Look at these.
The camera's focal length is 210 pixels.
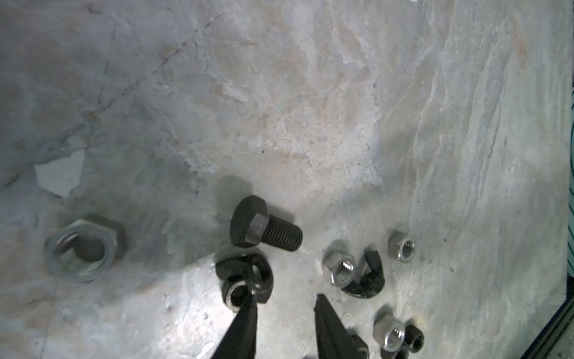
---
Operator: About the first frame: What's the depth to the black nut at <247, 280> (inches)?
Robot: 4.4
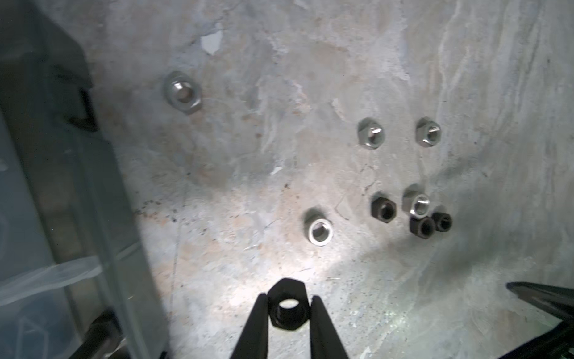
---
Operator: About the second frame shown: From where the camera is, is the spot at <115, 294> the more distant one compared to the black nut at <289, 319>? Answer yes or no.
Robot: yes
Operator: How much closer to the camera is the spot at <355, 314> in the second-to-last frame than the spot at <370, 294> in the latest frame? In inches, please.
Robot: 1.9
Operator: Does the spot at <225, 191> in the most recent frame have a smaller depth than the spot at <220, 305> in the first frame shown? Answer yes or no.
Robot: no
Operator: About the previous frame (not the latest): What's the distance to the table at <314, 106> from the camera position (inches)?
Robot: 5.4
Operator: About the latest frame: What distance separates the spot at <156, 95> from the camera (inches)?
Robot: 6.6
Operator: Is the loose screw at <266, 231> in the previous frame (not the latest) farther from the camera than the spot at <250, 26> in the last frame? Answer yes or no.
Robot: no
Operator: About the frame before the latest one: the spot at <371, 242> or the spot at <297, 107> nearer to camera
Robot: spot at <297, 107>
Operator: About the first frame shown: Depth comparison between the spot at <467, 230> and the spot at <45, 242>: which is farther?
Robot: spot at <467, 230>
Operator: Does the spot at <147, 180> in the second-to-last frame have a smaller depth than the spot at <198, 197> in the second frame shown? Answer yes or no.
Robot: yes
